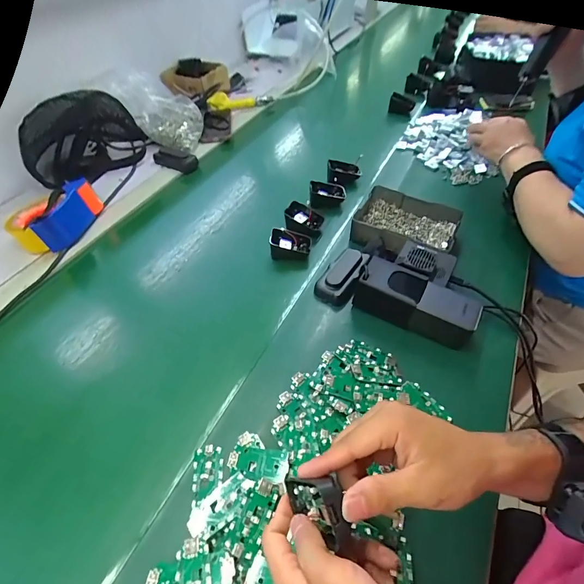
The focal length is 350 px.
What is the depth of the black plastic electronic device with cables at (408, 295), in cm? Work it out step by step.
Opposite edges: (329, 265), (480, 318)
Real size ~ 23.2 cm
Size in pixels = sqrt((480 - 329)**2 + (318 - 265)**2) = 160 px
Depth = focal length * real size / size in pixels = 350 * 23.2 / 160 = 50.8 cm
